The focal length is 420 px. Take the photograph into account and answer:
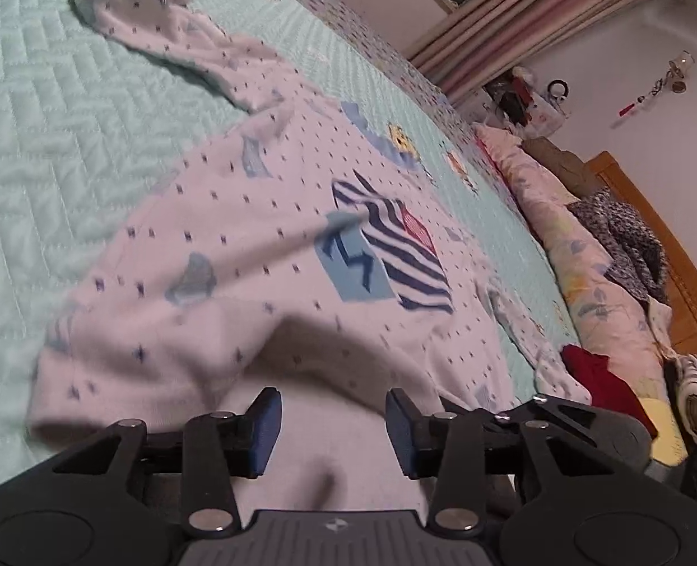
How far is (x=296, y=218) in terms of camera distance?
9.51 inches

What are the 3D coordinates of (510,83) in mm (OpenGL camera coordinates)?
(1001, 1234, -2227)

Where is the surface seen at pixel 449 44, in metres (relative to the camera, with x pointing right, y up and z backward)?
(0.611, 1.435, -2.171)

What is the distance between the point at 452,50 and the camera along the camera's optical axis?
7.173 feet

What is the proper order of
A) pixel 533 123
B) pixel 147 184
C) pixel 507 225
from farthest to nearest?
pixel 533 123, pixel 507 225, pixel 147 184

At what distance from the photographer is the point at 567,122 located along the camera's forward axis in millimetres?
2253

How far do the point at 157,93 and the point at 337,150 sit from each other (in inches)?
7.45

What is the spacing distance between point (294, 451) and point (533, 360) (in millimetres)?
426

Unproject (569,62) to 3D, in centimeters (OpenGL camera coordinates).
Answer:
(148.9, 149.1, -223.9)

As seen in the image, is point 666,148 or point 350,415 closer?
point 350,415

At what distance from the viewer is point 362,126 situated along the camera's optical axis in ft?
1.483

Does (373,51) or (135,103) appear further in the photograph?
(373,51)

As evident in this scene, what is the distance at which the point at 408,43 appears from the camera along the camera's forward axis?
7.378 feet

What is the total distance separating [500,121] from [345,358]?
2452 millimetres

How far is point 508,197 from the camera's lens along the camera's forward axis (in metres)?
1.333

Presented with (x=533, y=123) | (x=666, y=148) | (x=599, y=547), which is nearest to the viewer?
(x=599, y=547)

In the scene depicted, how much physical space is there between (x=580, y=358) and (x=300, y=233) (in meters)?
0.671

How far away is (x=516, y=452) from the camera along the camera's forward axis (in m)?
0.085

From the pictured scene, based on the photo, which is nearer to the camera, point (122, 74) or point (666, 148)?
point (122, 74)

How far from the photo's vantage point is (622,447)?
192 millimetres

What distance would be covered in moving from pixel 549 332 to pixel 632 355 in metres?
0.364

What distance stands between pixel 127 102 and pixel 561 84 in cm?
292.0

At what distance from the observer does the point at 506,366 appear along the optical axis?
381 millimetres
